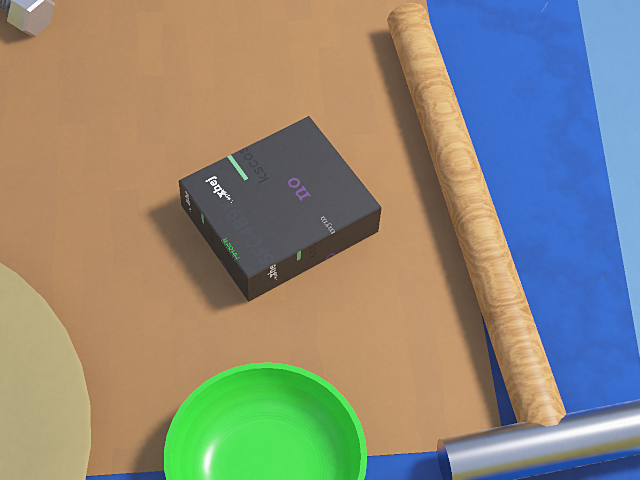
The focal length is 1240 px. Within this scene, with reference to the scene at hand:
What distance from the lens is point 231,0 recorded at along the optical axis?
0.79 m

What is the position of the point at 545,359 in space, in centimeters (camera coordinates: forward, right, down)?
(63.5, 11.6, 6.1)

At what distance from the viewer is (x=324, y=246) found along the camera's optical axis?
0.67 meters

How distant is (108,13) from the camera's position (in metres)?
0.78

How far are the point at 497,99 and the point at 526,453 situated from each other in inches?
9.44

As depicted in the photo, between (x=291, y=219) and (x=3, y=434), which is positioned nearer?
(x=3, y=434)

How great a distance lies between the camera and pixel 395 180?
71.6cm

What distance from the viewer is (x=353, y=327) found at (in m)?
0.67

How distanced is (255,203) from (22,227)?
5.22 inches

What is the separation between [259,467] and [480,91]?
0.28 meters

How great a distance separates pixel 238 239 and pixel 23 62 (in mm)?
197

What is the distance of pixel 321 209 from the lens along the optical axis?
0.67 meters

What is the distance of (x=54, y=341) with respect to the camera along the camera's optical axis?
2.097 feet

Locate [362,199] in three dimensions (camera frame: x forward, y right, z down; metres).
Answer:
(0.676, 0.023, -0.022)

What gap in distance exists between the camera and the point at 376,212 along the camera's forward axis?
2.218 ft

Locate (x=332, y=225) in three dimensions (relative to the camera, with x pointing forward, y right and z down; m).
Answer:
(0.667, 0.007, -0.008)

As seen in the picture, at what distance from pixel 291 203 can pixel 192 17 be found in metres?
0.17

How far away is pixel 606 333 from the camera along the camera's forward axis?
0.67 meters

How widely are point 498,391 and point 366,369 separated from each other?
0.07m
